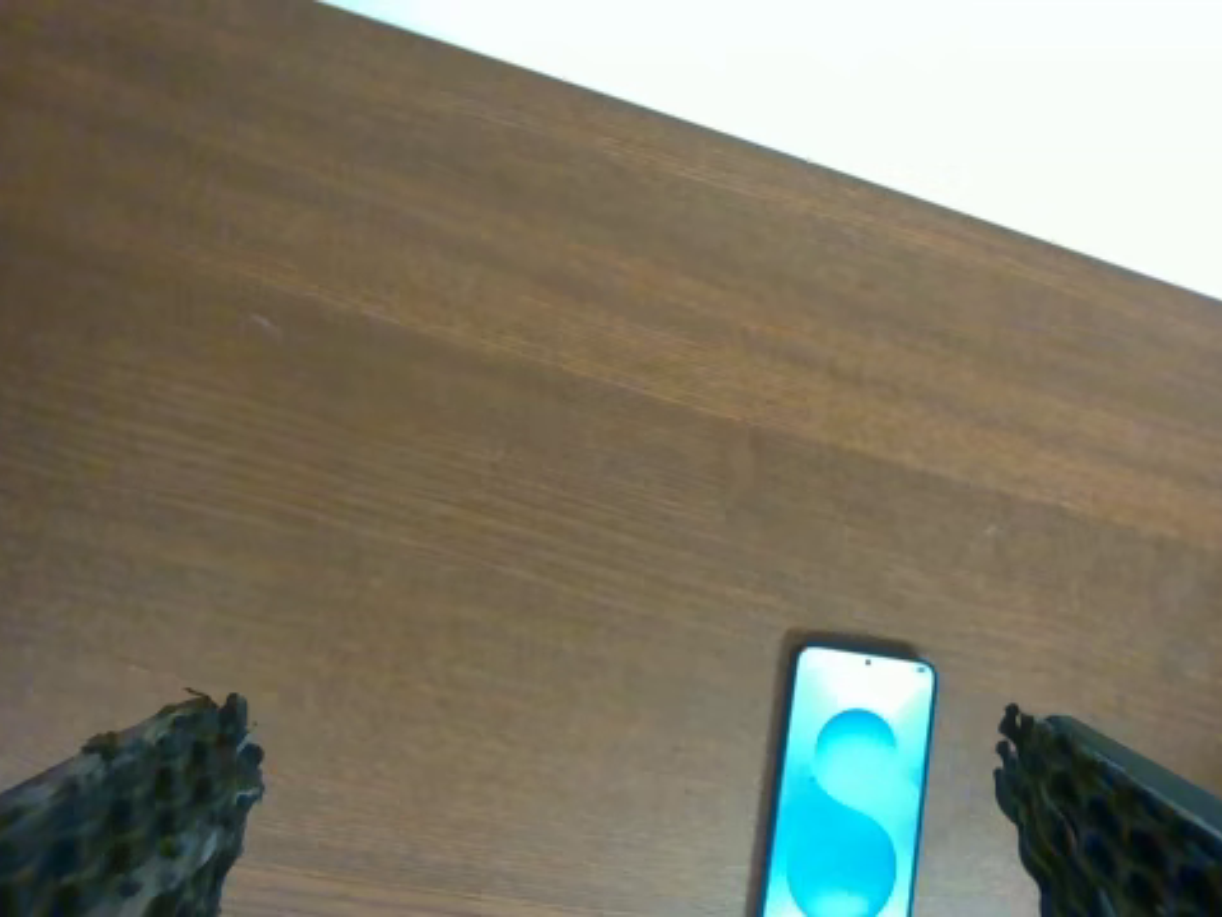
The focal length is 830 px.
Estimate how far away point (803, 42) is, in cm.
36.6
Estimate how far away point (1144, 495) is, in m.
0.466
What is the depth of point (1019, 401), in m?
0.459
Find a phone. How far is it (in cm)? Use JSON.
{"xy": [861, 696], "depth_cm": 41.0}
